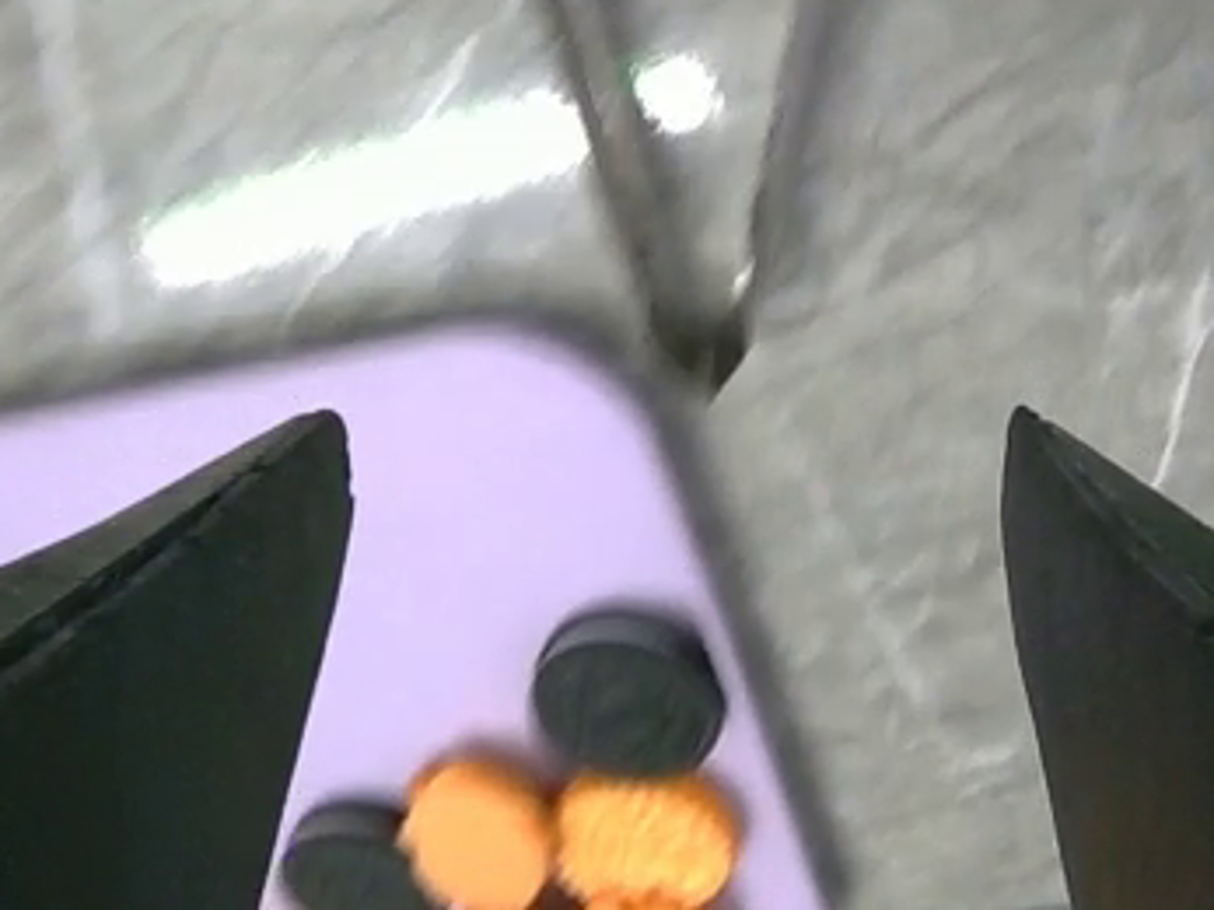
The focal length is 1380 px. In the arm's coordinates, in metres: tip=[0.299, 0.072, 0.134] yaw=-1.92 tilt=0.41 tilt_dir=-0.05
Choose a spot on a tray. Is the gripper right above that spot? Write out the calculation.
Tray: pixel (516, 477)
Spot straight below the gripper: (777, 73)
Error right in the picture ≈ -0.056 m
Error up in the picture ≈ -0.095 m
Picture right, in the arm's axes = (cos(yaw), sin(yaw)) = (cos(-1.92), sin(-1.92)) = (-0.342, -0.940)
Picture up, in the arm's axes = (-sin(yaw), cos(yaw)) = (0.940, -0.342)
Move = error right × picture right + error up × picture up = -0.056 × (-0.342, -0.940) + (-0.095) × (0.940, -0.342) = (-0.070, 0.085) m
New position = tip + move = (0.299, 0.072) + (-0.070, 0.085) = (0.229, 0.157) m
Length of the move = √((-0.070)² + 0.085²) = 0.110 m
Lined up (within 0.02 m)? 0.110 ≥ 0.02, so no
